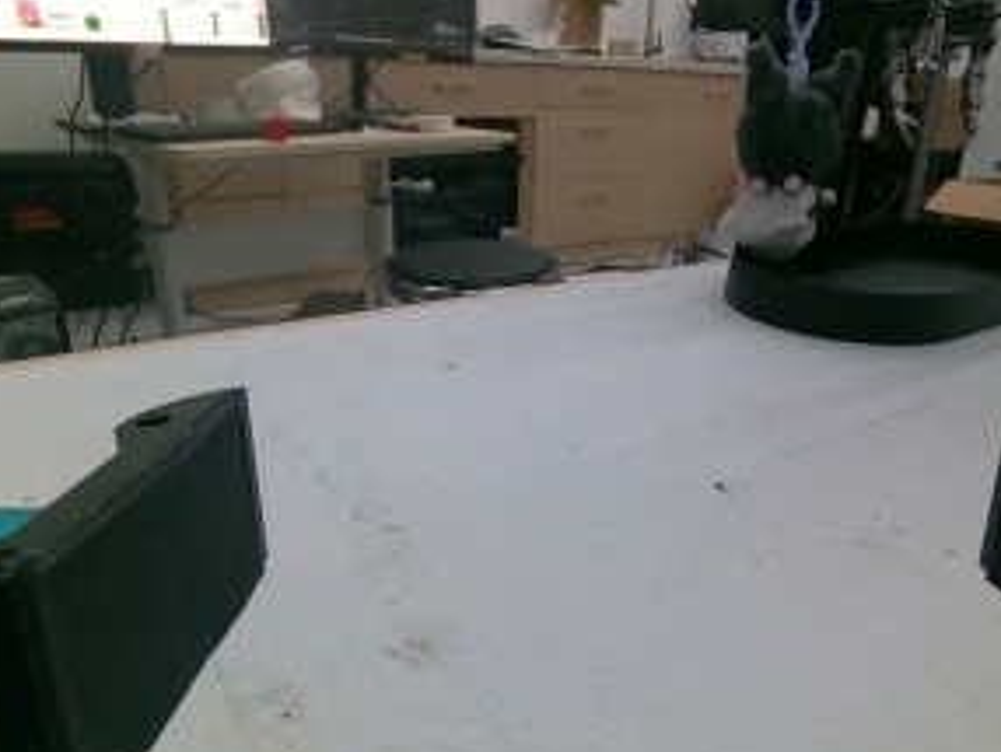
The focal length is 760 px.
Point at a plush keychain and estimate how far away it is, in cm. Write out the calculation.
Position in the image: (796, 110)
Opposite edges: (743, 114), (840, 130)
Size in the image = √((840 − 743)² + (130 − 114)²) = 98 px
Actual size ≈ 5.9 cm
Depth = focal length × actual size ÷ size in the image = 760 × 5.9 ÷ 98 = 45.8 cm
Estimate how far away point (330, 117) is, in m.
1.80
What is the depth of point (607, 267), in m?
3.07
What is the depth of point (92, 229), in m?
2.28
